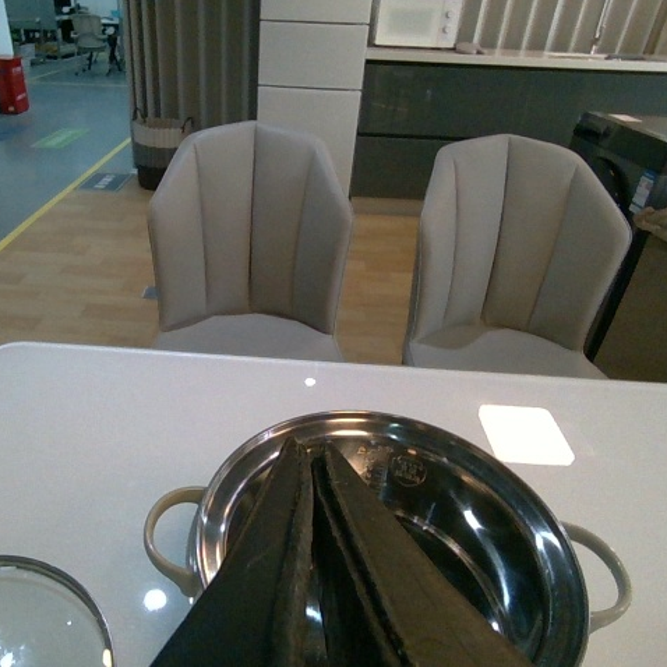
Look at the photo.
Input: How far ahead of your fingertips is the pot at <476, 519>, counting only the way the gripper faces? Reply in plain English.
Output: I'd say 21.0 centimeters.
Input: What's the vertical misalignment between the gripper heading and the pot at <476, 519>, seen in the wrist cam? Reply in plain English.
Output: Target offset 25.0 centimeters down.
Input: Give the horizontal offset in the image from the fingertips to the pot at <476, 519>. Reply in plain English.
Output: 15.4 centimeters right, more or less.
